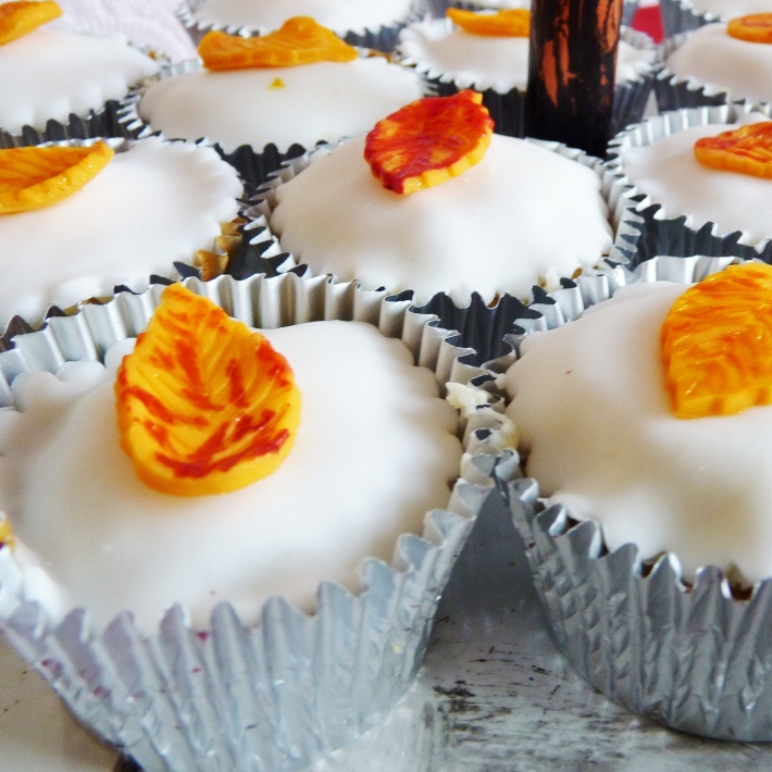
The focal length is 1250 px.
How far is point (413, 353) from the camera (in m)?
0.197
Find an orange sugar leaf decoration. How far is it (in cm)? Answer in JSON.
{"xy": [202, 400], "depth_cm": 16.8}
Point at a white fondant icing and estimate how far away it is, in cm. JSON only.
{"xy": [754, 457], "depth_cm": 16.1}
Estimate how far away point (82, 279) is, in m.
0.204
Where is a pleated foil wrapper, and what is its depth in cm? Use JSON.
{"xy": [478, 310], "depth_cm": 20.8}
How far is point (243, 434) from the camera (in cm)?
16.2
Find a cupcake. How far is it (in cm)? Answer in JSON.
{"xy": [445, 208], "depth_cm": 21.2}
